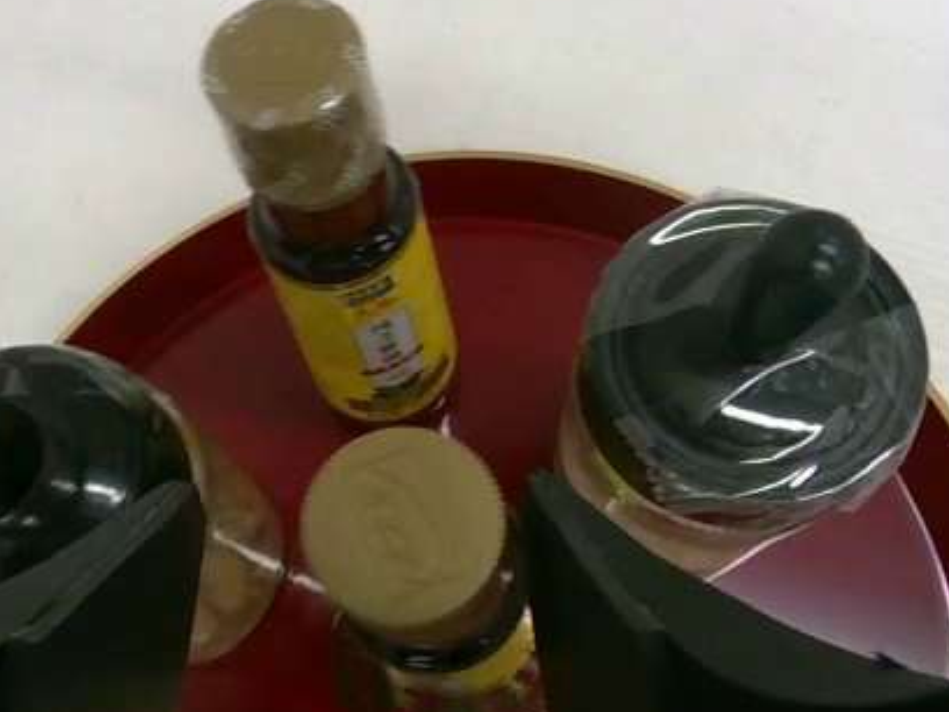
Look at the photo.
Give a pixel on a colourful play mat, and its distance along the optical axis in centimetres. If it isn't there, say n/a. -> n/a
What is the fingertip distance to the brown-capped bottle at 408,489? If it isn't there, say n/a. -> 2.5 centimeters
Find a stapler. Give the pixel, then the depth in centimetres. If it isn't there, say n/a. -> n/a
